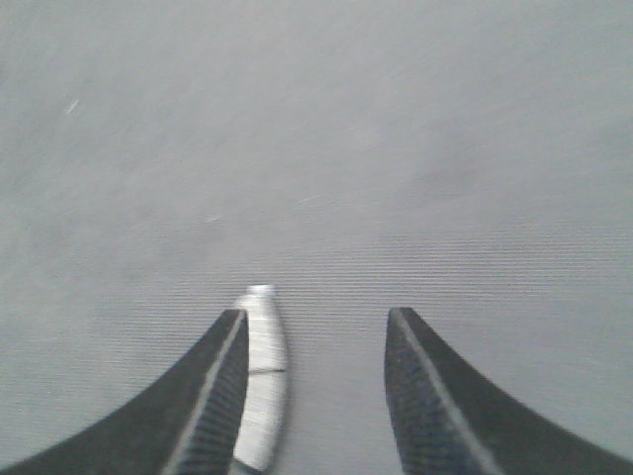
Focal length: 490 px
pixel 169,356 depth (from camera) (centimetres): 33
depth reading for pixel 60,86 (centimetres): 45
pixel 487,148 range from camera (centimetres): 34
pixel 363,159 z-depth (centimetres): 36
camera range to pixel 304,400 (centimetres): 30
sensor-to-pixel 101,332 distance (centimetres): 35
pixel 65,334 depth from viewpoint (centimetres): 36
